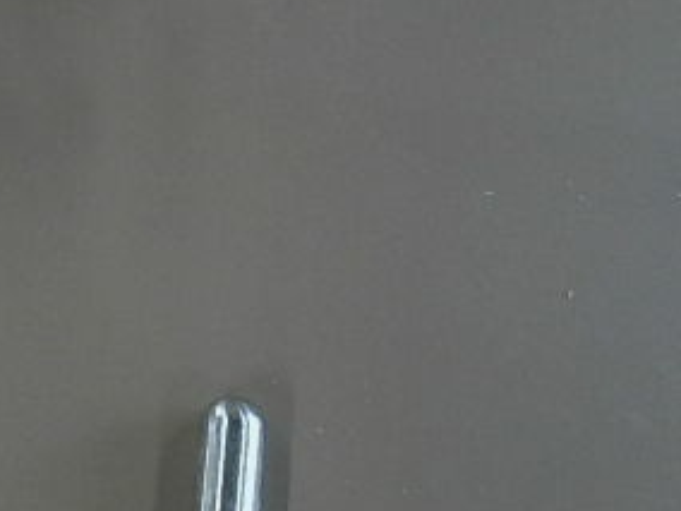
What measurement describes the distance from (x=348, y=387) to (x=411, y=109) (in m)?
0.110

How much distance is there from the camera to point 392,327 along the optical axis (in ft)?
1.394

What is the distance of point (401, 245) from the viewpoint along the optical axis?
1.411 feet

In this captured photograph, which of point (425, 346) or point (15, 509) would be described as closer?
point (15, 509)

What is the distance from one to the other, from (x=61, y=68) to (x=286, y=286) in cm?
12.0

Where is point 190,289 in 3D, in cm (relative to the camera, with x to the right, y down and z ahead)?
(-5.6, 1.3, 41.7)

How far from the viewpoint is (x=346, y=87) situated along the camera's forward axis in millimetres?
436

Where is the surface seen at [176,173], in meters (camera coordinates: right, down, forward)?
(-0.063, -0.031, 0.422)

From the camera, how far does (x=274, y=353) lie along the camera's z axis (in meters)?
0.418

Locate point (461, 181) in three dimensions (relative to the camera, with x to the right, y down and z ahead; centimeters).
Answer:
(4.6, -2.8, 43.7)

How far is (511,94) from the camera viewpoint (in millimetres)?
444

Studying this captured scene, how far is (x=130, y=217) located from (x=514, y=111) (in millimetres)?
154

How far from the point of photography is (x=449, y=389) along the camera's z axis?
1.392ft

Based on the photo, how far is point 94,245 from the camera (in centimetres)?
41.4

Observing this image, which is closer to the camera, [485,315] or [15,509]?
[15,509]

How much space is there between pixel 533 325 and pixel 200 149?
143 mm

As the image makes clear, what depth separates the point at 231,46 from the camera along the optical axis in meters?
0.433

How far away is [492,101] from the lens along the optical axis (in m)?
0.443

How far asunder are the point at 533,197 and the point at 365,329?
0.083 metres

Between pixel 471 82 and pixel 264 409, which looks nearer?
pixel 264 409

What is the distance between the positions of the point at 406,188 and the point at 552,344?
81 mm
